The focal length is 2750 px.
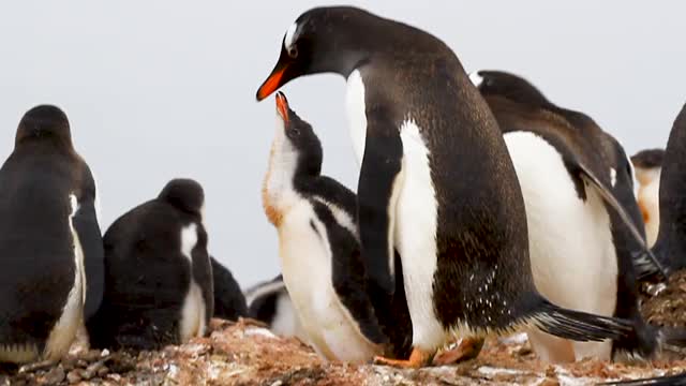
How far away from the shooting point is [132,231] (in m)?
11.2

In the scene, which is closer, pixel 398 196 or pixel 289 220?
pixel 398 196

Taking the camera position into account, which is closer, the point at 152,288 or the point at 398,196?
the point at 398,196

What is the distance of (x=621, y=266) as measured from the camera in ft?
34.4

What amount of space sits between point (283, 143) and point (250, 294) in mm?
7033

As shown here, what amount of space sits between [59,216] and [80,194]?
402mm

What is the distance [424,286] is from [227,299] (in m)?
8.00

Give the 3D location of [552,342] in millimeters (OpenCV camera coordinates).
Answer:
(799, 570, 10500)

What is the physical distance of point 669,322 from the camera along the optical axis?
1184cm

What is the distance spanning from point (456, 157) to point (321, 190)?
193 cm

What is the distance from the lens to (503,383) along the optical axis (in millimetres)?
8664

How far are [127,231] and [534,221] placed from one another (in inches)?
70.3

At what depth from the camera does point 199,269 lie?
456 inches

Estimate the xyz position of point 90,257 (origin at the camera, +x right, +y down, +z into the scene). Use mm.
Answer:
(-979, 252, 10680)

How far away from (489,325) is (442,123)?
71 cm

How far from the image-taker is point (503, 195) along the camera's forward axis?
9.12m

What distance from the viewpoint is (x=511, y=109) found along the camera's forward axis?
11.0m

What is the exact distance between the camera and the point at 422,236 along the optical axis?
889 centimetres

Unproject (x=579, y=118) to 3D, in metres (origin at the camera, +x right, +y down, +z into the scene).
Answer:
(0.96, -0.30, 11.14)

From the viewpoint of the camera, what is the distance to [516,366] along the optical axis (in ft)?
30.4
